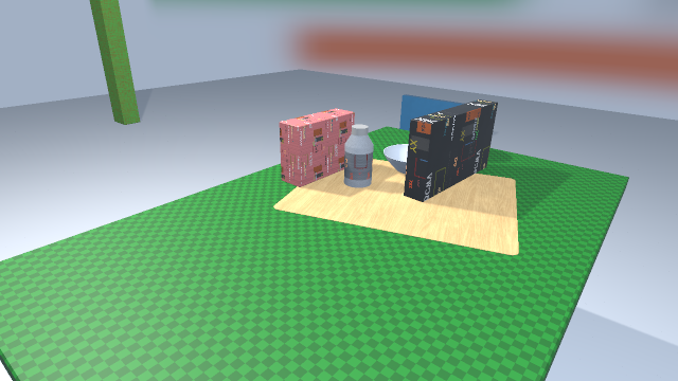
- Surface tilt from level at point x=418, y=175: 90 deg
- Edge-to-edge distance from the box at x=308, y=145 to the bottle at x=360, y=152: 3.6 cm
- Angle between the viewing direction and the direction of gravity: 66 deg
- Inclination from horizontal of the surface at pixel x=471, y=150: 90 deg
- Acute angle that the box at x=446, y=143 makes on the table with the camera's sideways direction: 47 deg
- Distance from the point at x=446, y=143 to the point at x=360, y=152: 14.9 cm
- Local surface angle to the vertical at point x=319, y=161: 0 deg
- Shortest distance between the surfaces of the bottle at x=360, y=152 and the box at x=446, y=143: 7.2 cm
